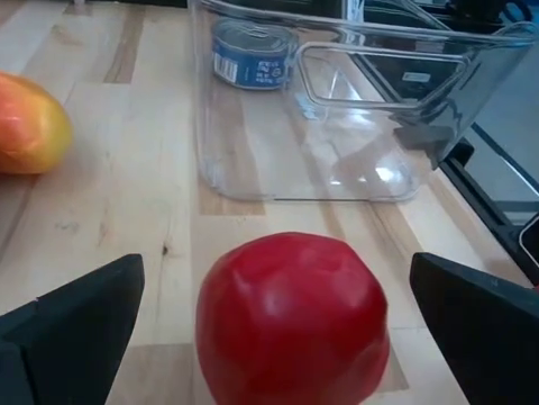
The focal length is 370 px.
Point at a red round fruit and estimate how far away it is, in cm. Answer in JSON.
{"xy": [293, 339], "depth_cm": 9.9}
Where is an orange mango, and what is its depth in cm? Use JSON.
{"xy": [8, 117], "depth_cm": 17.8}
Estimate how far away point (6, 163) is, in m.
0.183
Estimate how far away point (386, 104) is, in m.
0.177
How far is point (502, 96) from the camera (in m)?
2.549
